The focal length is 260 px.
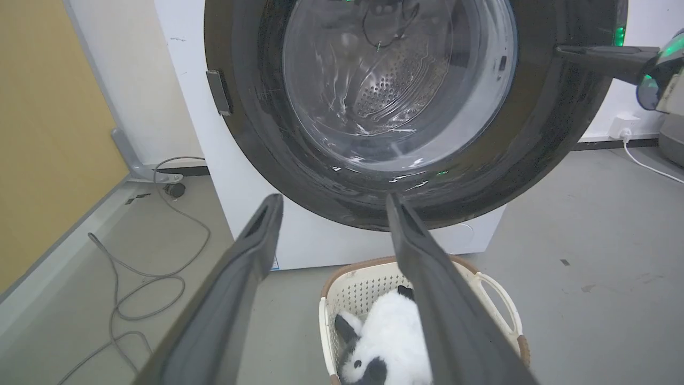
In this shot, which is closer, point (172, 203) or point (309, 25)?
point (309, 25)

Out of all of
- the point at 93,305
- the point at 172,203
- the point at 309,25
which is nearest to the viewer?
the point at 309,25

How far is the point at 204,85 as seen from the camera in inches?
15.21

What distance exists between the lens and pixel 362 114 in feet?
1.60

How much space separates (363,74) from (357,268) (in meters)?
0.36

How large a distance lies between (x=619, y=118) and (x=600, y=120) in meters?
0.09

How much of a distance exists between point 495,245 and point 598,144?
91.0cm

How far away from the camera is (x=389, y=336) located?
1.407ft

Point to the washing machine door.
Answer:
[535,133]

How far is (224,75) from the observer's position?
14.00 inches

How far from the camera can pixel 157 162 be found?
105.3 centimetres

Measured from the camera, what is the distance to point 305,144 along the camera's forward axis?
1.504 feet

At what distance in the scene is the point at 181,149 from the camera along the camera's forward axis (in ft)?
3.38

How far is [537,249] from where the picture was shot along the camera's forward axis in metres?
0.72

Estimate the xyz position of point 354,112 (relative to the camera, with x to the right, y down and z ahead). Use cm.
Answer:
(2.6, -13.8, 48.4)

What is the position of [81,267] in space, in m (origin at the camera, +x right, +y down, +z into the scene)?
(-0.755, 0.235, 0.724)

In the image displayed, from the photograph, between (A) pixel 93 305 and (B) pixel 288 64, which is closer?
(B) pixel 288 64

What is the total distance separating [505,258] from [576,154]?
804mm
